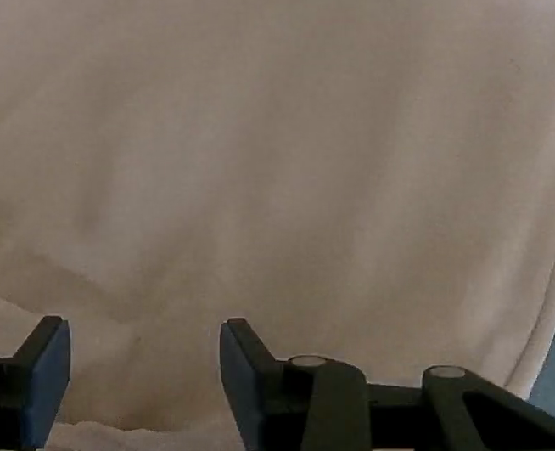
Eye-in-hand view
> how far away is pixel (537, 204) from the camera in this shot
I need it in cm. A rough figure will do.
Approx. 20 cm.
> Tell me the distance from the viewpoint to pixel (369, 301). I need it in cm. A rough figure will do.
Approx. 18 cm.
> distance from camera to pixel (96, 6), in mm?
Approx. 211 mm.
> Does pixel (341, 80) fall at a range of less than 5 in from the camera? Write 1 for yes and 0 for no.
0
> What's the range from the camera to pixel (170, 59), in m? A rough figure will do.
Approx. 0.21 m.
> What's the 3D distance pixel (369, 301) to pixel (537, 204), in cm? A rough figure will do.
Approx. 7 cm.
